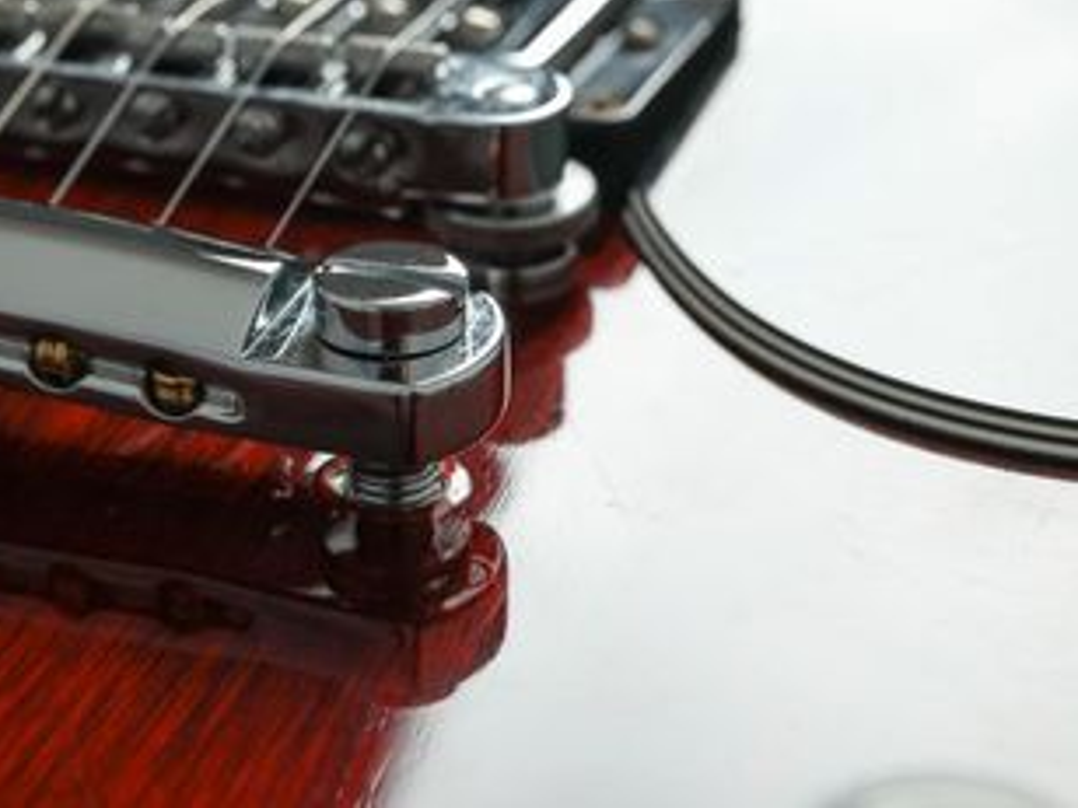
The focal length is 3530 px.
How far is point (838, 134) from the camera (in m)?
0.372
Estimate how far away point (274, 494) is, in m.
0.320
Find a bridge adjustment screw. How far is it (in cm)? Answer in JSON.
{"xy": [390, 299], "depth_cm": 30.2}
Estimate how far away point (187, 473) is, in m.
0.324
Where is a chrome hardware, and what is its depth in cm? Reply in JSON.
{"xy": [15, 306], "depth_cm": 31.5}
